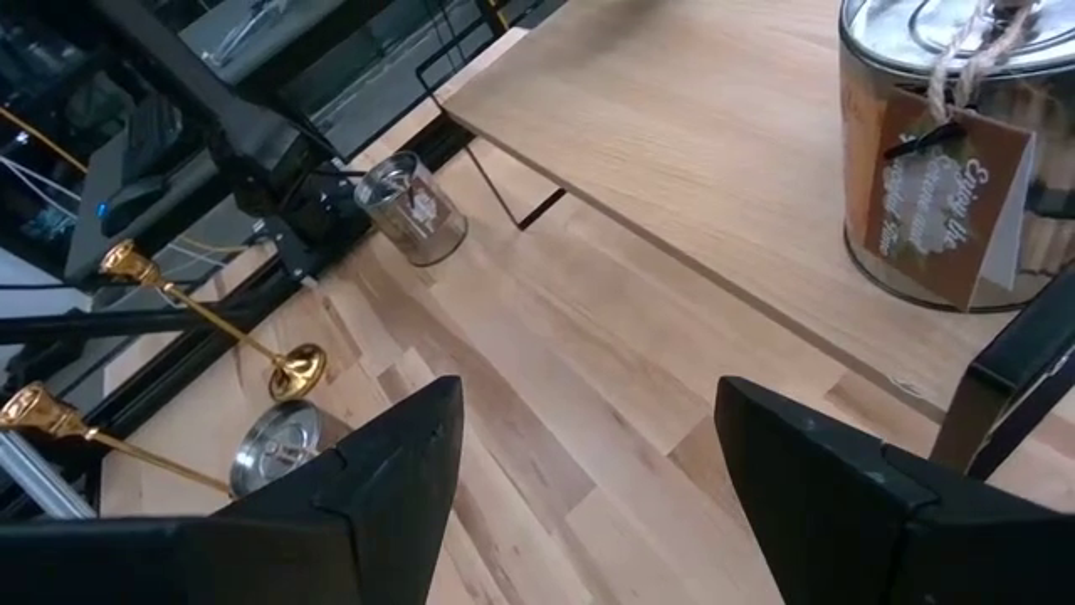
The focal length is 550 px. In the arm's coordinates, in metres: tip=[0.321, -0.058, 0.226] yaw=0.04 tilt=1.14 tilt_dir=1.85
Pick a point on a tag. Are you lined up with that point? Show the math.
Tag: pixel (949, 187)
Where the gripper would land, going straight down: below the picture
Offset right in the picture ~ 0.083 m
Offset up in the picture ~ 0.048 m
Picture right, in the arm's axes = (cos(yaw), sin(yaw)) = (cos(0.04), sin(0.04)) = (0.999, 0.040)
Picture up, in the arm's axes = (-sin(yaw), cos(yaw)) = (-0.040, 0.999)
Move = offset right * picture right + offset up * picture up = 0.083 * (0.999, 0.040) + 0.048 * (-0.040, 0.999) = (0.081, 0.051) m
Target = tip + move = (0.321, -0.058) + (0.081, 0.051) = (0.402, -0.007) m
Distance to move = sqrt(0.081**2 + 0.051**2) = 0.096 m
Lined up (within 0.02 m)? 0.096 >= 0.02, so no
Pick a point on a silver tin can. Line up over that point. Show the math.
Silver tin can: pixel (296, 429)
Where the gripper would land, going straight down: below the picture
Offset right in the picture ~ -0.272 m
Offset up in the picture ~ 0.121 m
Picture right, in the arm's axes = (cos(yaw), sin(yaw)) = (cos(0.04), sin(0.04)) = (0.999, 0.040)
Picture up, in the arm's axes = (-sin(yaw), cos(yaw)) = (-0.040, 0.999)
Move = offset right * picture right + offset up * picture up = -0.272 * (0.999, 0.040) + 0.121 * (-0.040, 0.999) = (-0.277, 0.110) m
Target = tip + move = (0.321, -0.058) + (-0.277, 0.110) = (0.044, 0.052) m
Distance to move = sqrt((-0.277)**2 + 0.110**2) = 0.298 m
Lined up before the move (within 0.02 m)? 0.298 >= 0.02, so no
